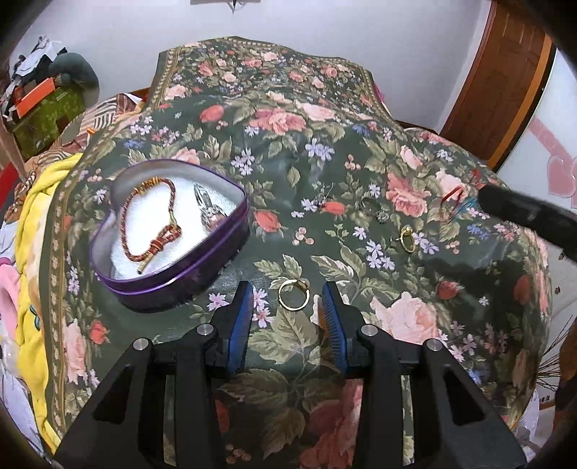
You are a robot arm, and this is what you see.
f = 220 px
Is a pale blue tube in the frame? Nope
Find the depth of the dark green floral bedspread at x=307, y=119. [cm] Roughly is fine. 23 cm
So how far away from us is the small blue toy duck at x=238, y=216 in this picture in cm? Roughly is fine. No small blue toy duck visible
